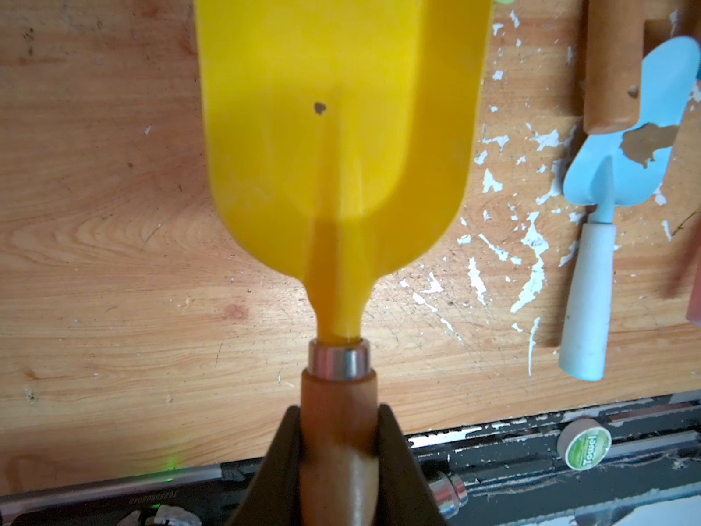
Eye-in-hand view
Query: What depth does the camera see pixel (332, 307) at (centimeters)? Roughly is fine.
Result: 8 cm.
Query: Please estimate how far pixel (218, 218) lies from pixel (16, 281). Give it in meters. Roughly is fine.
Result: 0.12 m.
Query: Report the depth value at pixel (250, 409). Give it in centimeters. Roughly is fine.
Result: 21 cm.
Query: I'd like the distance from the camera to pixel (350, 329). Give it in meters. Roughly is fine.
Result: 0.08 m.
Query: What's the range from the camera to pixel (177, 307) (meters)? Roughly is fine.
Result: 0.18 m.
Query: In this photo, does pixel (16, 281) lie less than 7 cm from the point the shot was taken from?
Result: Nope.
